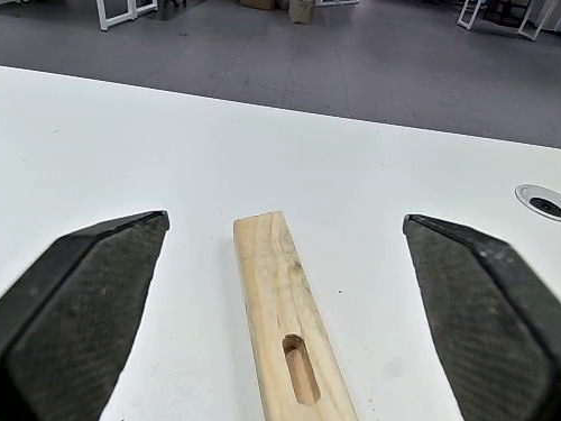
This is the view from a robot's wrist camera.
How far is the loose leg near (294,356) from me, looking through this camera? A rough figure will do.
16 centimetres
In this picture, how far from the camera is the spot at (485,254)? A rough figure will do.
6 centimetres
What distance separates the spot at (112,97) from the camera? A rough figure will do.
40 centimetres
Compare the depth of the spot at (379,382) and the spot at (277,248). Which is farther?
The spot at (277,248)
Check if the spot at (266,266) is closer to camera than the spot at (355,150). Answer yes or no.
Yes
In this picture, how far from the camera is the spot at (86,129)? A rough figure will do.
33 centimetres
